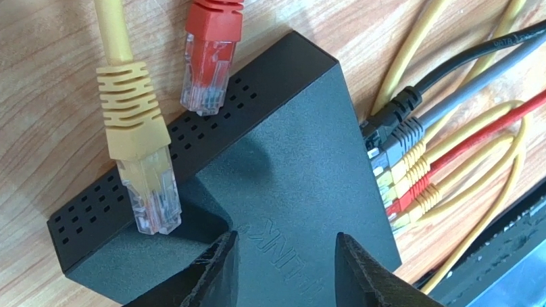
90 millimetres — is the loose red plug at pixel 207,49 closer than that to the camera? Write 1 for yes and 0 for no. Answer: 0
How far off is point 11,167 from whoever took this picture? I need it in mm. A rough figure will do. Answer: 123
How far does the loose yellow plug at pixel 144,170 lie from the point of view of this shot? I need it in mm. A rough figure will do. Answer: 109
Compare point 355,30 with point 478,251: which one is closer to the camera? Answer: point 355,30
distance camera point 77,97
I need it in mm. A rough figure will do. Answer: 122
